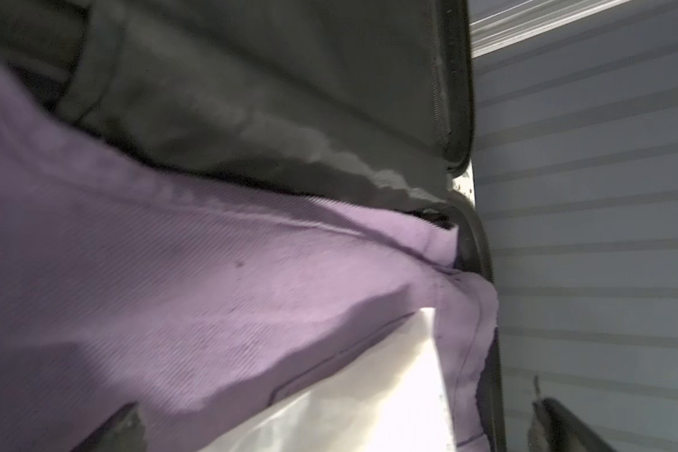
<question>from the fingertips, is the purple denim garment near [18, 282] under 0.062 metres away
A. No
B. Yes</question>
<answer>A.</answer>
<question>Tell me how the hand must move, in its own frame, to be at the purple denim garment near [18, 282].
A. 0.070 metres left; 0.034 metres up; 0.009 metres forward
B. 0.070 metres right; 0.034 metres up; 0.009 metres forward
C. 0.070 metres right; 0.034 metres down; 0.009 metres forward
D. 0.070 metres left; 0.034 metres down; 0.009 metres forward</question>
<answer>A.</answer>
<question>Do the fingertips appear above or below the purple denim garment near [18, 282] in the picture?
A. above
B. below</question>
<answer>B.</answer>
